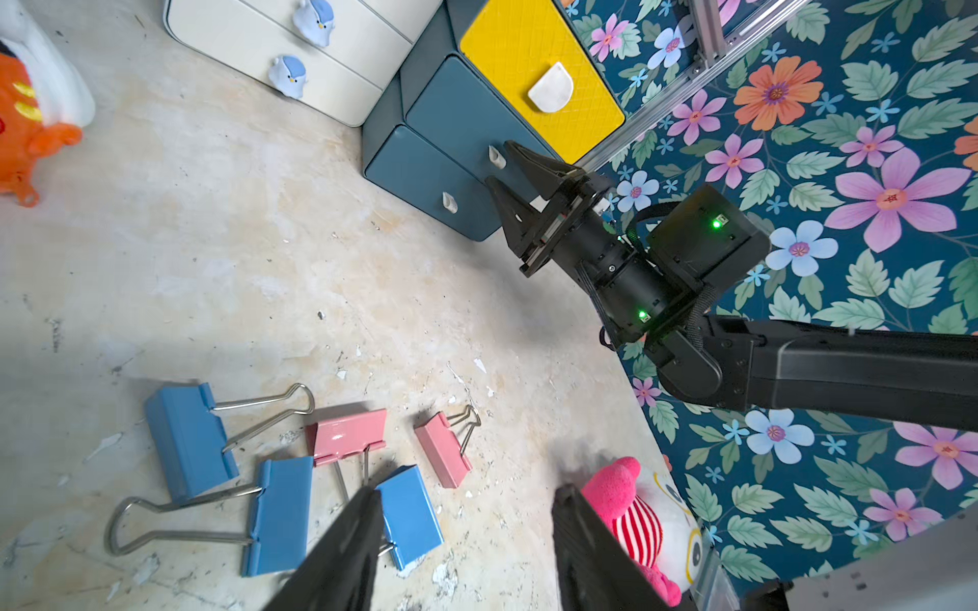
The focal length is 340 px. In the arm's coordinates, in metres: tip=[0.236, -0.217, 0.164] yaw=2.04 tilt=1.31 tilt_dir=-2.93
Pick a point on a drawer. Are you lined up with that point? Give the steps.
Drawer: pixel (222, 28)
Where the gripper would land, going straight down: (276, 561)
Error right in the image ≈ -0.176 m
Error up in the image ≈ 0.314 m
Image right, in the arm's axes = (cos(yaw), sin(yaw)) = (cos(2.04), sin(2.04)) = (-0.452, 0.892)
Image up, in the arm's axes = (-sin(yaw), cos(yaw)) = (-0.892, -0.452)
Move = error right × image right + error up × image up = -0.176 × (-0.452, 0.892) + 0.314 × (-0.892, -0.452) = (-0.201, -0.299) m
New position = tip + move = (0.236, -0.217) + (-0.201, -0.299) = (0.035, -0.516) m
Length of the move = √((-0.201)² + (-0.299)²) = 0.360 m
Lined up (within 0.02 m)? 0.360 ≥ 0.02, so no
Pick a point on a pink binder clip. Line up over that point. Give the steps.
Pink binder clip: pixel (439, 442)
Where the gripper would land, going straight down: (276, 561)
Error right in the image ≈ 0.094 m
Error up in the image ≈ 0.081 m
Image right, in the arm's axes = (cos(yaw), sin(yaw)) = (cos(2.04), sin(2.04)) = (-0.452, 0.892)
Image up, in the arm's axes = (-sin(yaw), cos(yaw)) = (-0.892, -0.452)
Move = error right × image right + error up × image up = 0.094 × (-0.452, 0.892) + 0.081 × (-0.892, -0.452) = (-0.115, 0.047) m
New position = tip + move = (0.236, -0.217) + (-0.115, 0.047) = (0.121, -0.170) m
Length of the move = √((-0.115)² + 0.047²) = 0.124 m
Lined up to begin with (within 0.02 m)? 0.124 ≥ 0.02, so no
